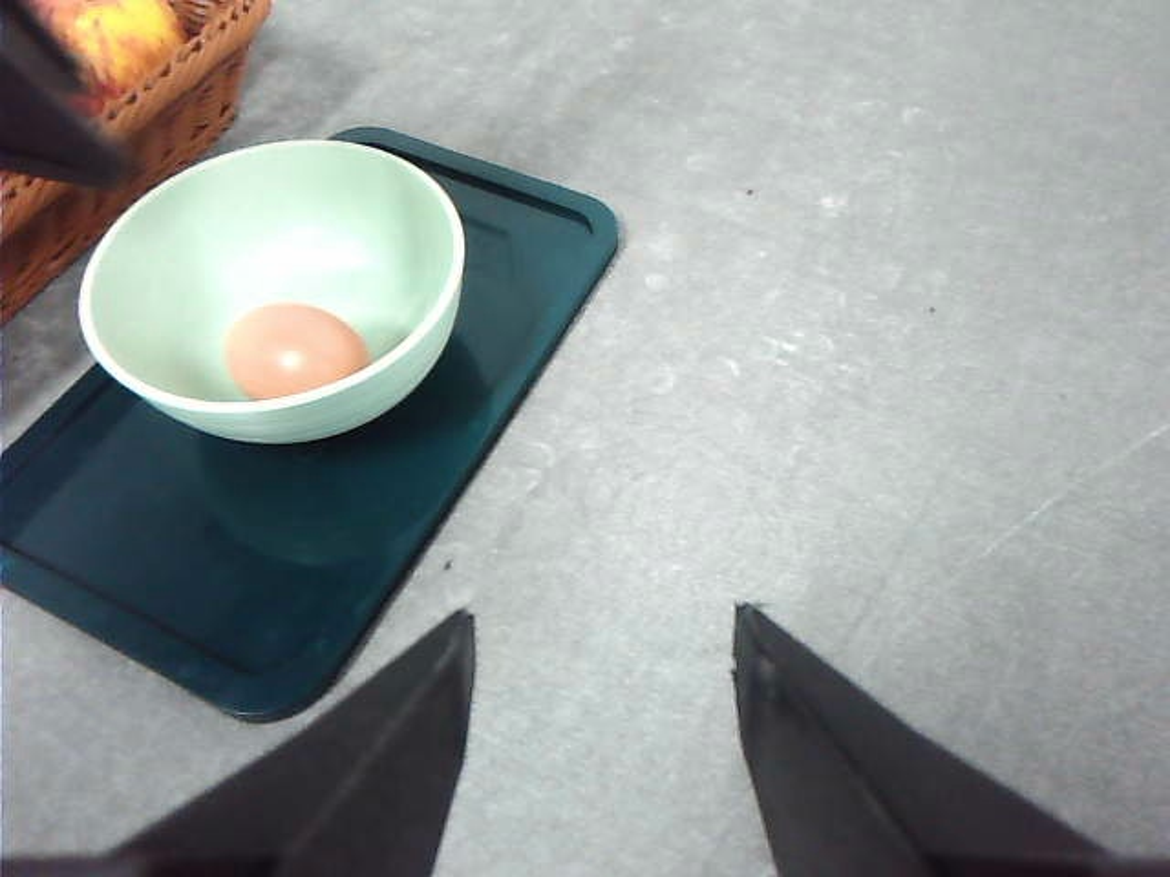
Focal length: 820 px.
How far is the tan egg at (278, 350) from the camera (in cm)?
30.3
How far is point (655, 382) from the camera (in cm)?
34.8
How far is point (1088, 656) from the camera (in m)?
0.285
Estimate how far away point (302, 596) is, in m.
0.291
